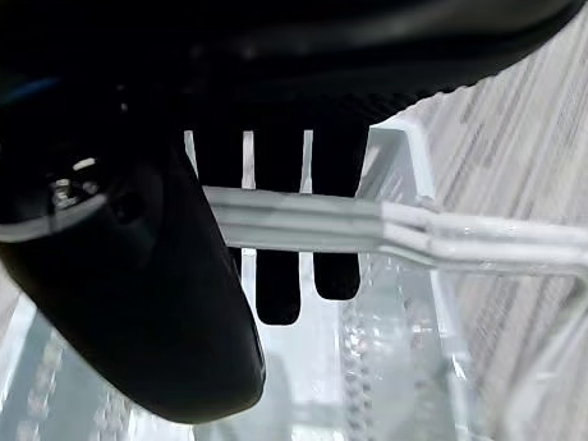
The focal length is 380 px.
Seen from the camera, the surface at <216, 265> lies at a depth of 0.068 m.
From the viewpoint of this photo, the surface at <64, 321> is 0.059 m away.
Measured from the camera, the surface at <343, 358> is 0.377 m away.
From the viewpoint of this photo, the surface at <410, 8> is 0.050 m away.
The surface at <430, 74> lies at roughly 0.059 m from the camera.
The depth at the surface at <381, 113> is 0.075 m.
The distance from the camera to the surface at <575, 321> is 0.153 m.
